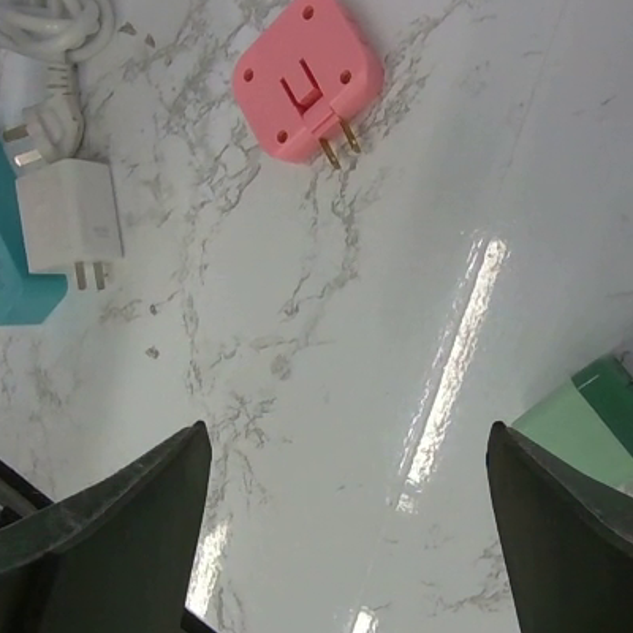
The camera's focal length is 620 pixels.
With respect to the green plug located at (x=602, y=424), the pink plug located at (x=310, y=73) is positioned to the left in the frame.
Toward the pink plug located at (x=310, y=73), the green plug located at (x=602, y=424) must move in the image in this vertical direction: up.
